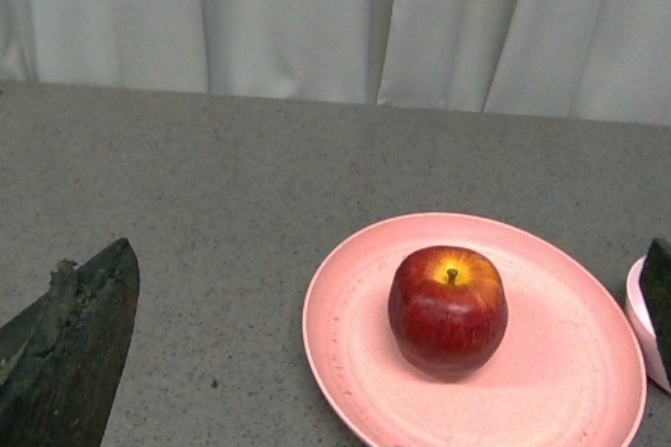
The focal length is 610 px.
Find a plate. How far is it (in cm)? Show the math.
Location: (549, 412)
Endpoints: (316, 276), (634, 435)
Apparent span = sqrt((634 - 316)^2 + (435 - 276)^2) = 356 px
Actual span ≈ 22.2 cm
Depth = focal length * actual span / apparent span = 610 * 22.2 / 356 = 38.0 cm
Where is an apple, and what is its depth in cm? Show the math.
Location: (447, 305)
Endpoints: (448, 246), (448, 376)
Apparent span = 376 - 246 = 130 px
Actual span ≈ 8.2 cm
Depth = focal length * actual span / apparent span = 610 * 8.2 / 130 = 38.5 cm
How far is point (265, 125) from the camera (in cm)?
67.4
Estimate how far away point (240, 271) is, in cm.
48.1
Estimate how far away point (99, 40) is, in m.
0.695
